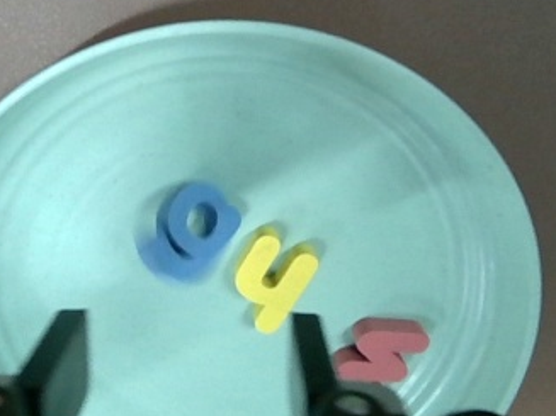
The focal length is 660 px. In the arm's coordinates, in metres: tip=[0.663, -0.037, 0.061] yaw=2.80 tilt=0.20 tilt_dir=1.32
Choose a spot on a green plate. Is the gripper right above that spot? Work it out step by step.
Green plate: pixel (21, 196)
Going straight down, the gripper lands at: (195, 262)
Offset right in the picture ≈ -0.054 m
Offset up in the picture ≈ 0.026 m
Picture right, in the arm's axes = (cos(yaw), sin(yaw)) = (cos(2.80), sin(2.80)) = (-0.942, 0.335)
Picture up, in the arm's axes = (-sin(yaw), cos(yaw)) = (-0.335, -0.942)
Move = offset right · picture right + offset up · picture up = -0.054 · (-0.942, 0.335) + 0.026 · (-0.335, -0.942) = (0.042, -0.043) m
Target = tip + move = (0.663, -0.037) + (0.042, -0.043) = (0.705, -0.080) m
Distance to move = √(0.042² + (-0.043)²) = 0.060 m
Lined up (within 0.02 m)? 0.060 ≥ 0.02, so no
